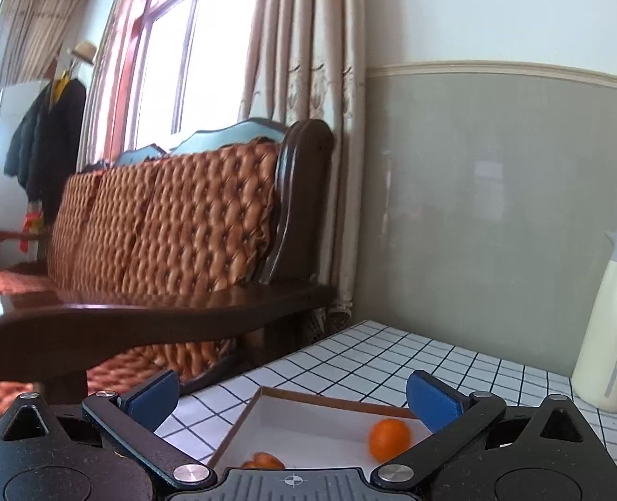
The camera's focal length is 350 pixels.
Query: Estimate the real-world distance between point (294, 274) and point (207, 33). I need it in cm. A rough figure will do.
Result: around 119 cm
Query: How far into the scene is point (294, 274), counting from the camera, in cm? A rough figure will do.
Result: around 68 cm
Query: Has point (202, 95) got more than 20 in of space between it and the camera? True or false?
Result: true
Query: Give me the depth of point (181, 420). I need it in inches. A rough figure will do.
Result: around 12 in
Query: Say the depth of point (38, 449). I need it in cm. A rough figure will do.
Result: around 5 cm
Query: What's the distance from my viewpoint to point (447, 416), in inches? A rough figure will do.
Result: around 4 in
